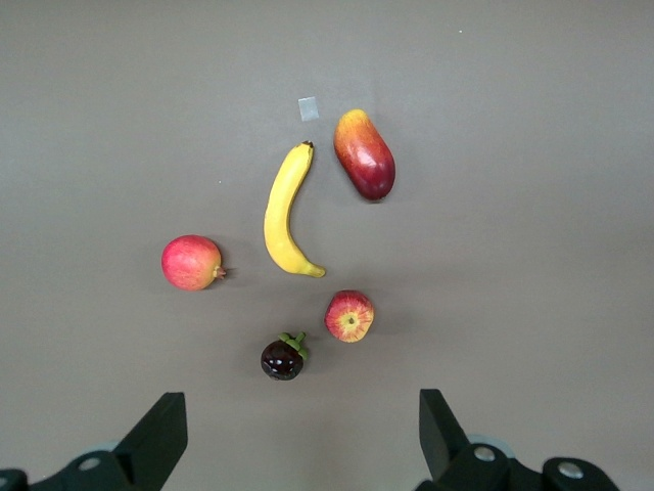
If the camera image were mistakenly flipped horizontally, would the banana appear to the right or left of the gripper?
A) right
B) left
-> A
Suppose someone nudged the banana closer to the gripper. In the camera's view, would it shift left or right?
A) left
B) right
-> B
